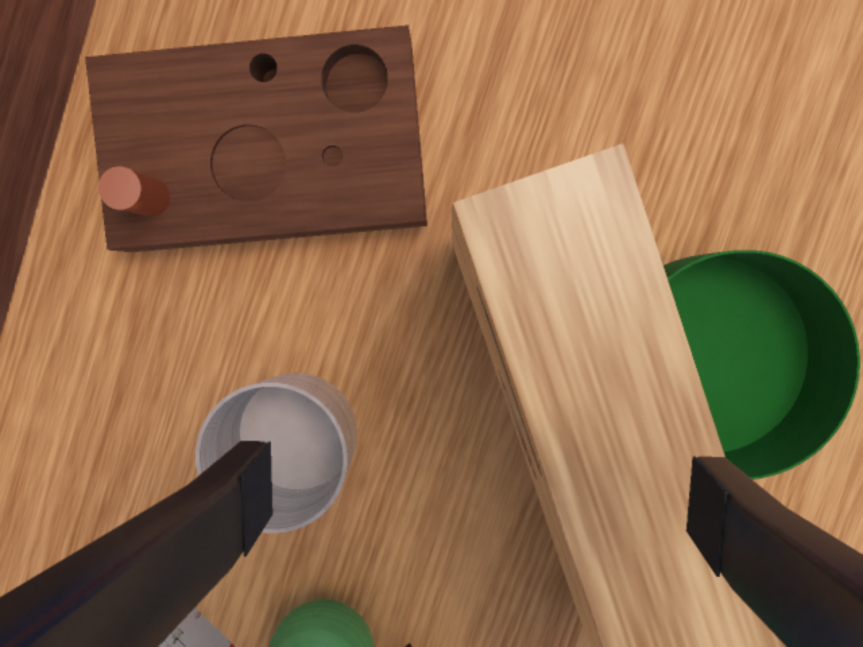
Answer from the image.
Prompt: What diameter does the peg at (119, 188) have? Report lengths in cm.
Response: 2.0 centimetres

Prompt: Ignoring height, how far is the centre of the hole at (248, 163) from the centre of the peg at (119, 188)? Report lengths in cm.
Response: 5.3 centimetres

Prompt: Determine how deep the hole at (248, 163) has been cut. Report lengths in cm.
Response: 0.3 centimetres

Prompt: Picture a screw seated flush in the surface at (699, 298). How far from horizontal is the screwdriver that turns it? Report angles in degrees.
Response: 90°

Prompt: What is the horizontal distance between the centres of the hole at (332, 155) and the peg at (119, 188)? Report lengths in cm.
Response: 9.6 centimetres

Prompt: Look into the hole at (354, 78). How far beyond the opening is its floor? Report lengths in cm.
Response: 1.4 centimetres

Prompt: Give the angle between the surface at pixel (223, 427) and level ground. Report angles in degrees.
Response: 87°

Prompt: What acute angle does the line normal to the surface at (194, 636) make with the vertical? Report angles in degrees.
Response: 90°

